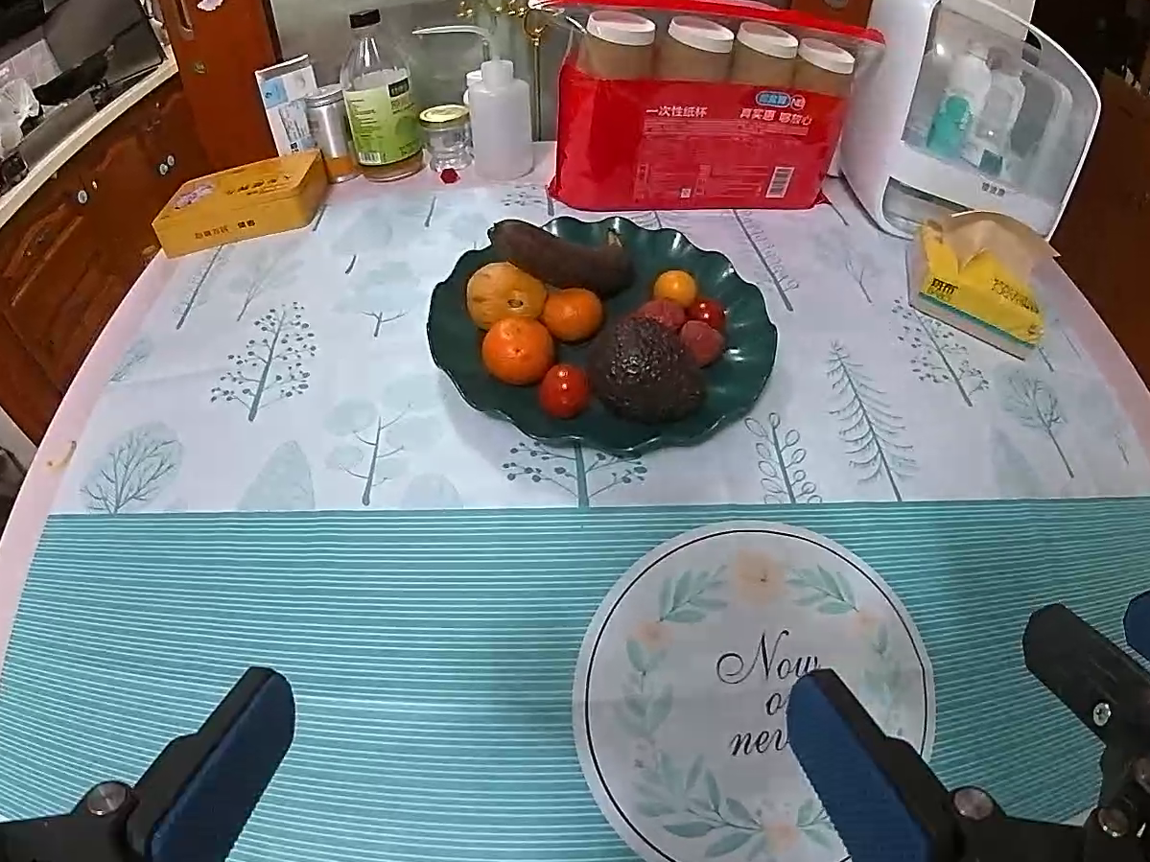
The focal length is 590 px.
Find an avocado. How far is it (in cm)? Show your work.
Pixel: (645, 378)
Endpoints: (609, 323), (673, 420)
Size in the image = sqrt((673 - 609)**2 + (420 - 323)**2) = 116 px
Actual size ~ 6.7 cm
Distance = focal length * actual size / size in the image = 590 * 6.7 / 116 = 34.1 cm
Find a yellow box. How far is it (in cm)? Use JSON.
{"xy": [268, 197], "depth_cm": 47.7}
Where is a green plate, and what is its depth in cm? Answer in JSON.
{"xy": [741, 369], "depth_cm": 36.4}
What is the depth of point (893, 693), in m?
0.264
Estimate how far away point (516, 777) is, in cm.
25.5
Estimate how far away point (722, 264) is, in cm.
41.3
